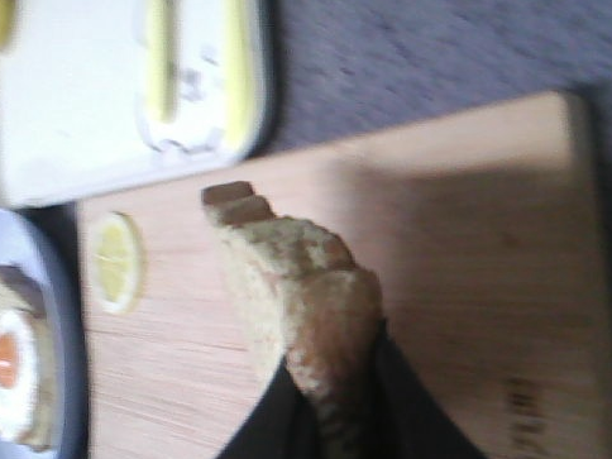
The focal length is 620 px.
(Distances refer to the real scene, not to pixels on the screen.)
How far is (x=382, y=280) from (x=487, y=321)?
0.046 m

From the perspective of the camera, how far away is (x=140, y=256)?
35.6 cm

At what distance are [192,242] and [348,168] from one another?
0.367 ft

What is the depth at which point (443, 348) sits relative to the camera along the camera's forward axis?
0.212 meters

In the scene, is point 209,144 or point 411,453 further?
point 209,144

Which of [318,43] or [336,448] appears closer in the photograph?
[336,448]

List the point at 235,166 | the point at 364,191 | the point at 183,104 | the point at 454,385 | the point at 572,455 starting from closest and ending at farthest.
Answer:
the point at 572,455 → the point at 454,385 → the point at 364,191 → the point at 235,166 → the point at 183,104

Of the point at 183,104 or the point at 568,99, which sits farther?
the point at 183,104

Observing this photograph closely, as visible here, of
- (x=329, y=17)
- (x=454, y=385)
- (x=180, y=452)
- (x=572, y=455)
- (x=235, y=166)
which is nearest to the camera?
(x=572, y=455)

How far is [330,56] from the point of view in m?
0.277

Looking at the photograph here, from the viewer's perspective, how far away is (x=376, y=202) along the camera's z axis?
23.5cm

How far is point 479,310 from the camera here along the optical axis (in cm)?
20.2

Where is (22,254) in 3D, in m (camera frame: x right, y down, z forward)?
(-0.223, 0.020, 0.504)

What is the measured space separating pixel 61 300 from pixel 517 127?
1.107 feet

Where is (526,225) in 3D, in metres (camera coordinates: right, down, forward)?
(0.068, -0.001, 0.190)

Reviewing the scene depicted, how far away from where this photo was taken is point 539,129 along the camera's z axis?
18.7 centimetres

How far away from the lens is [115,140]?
0.412 metres

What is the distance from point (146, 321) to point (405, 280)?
18.4cm

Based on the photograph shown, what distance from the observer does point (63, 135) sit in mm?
469

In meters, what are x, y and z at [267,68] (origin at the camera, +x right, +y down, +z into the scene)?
(-0.018, -0.077, 0.298)

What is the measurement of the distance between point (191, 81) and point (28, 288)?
23.0 cm

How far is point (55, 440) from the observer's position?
0.443m

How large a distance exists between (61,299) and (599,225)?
0.353m
